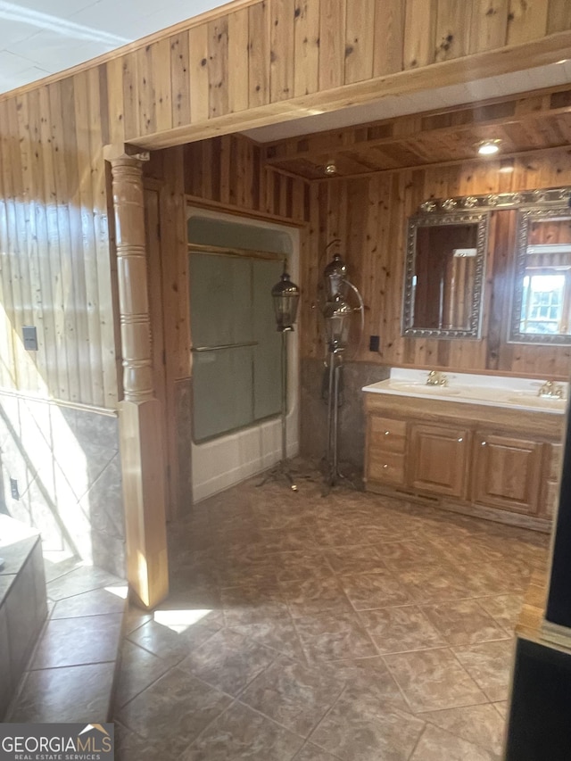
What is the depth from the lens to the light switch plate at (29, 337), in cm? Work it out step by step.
Edges: (28, 325), (31, 351)
Physical span across the view ~ 14.4 cm
Span in pixels = sqrt((31 - 28)**2 + (351 - 325)**2) = 26 px
Focal length ~ 500 px
Distance = focal length * physical span / span in pixels = 500 * 14.4 / 26 = 276.9 cm
